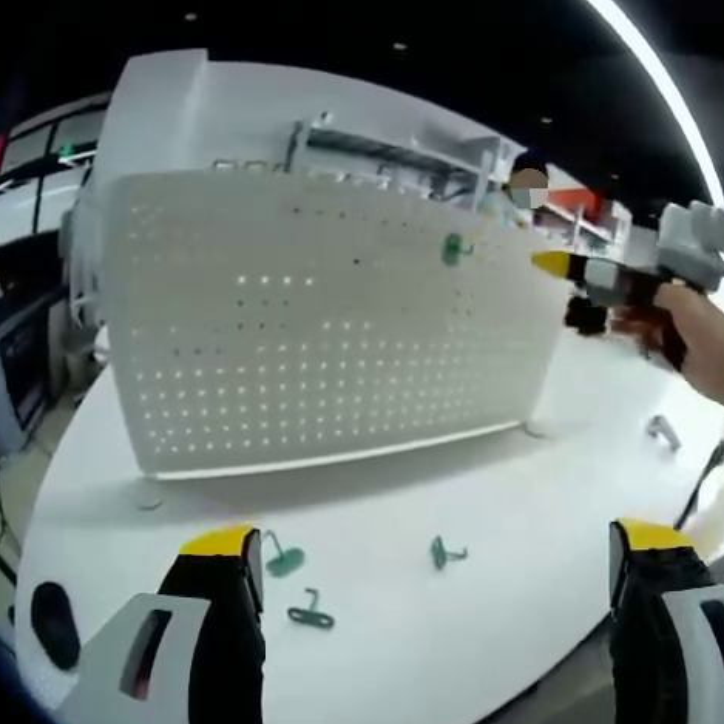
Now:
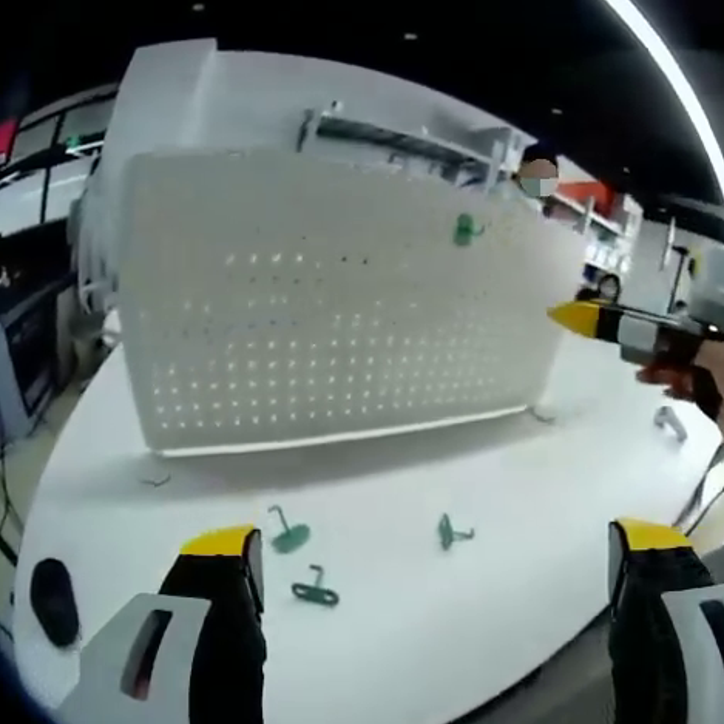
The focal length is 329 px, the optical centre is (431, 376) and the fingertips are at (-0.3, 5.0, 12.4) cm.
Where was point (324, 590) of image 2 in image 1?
[320, 614]
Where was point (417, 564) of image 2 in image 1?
[411, 585]
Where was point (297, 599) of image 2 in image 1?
[292, 622]
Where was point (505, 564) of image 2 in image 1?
[499, 581]
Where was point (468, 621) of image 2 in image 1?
[463, 639]
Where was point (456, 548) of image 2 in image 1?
[449, 568]
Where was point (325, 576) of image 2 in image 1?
[320, 600]
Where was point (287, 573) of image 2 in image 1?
[283, 597]
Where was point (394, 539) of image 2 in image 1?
[388, 561]
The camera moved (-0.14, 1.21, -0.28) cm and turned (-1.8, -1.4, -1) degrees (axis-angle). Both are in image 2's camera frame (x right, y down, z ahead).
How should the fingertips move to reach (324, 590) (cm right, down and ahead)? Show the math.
Match in image 1: (320, 614)
Lens distortion: too large to triangulate
Estimated depth: about 23.2 cm
Right of the camera: about -9.3 cm
Down from the camera: about 18.7 cm
Offset = (right, down, depth) - fingertips = (-9.3, 18.7, 23.2) - (-0.3, 5.0, 12.4) = (-9.0, 13.7, 10.8) cm
Would the fingertips close on that exact spot? no
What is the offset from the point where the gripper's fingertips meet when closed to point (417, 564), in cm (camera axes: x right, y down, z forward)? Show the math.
Match in image 1: (411, 585)
Lens distortion: too large to triangulate
Estimated depth: about 30.1 cm
Right of the camera: about -1.4 cm
Down from the camera: about 19.5 cm
Offset = (right, down, depth) - fingertips = (-1.4, 19.5, 30.1) - (-0.3, 5.0, 12.4) = (-1.1, 14.5, 17.7) cm
Would the fingertips close on that exact spot? no
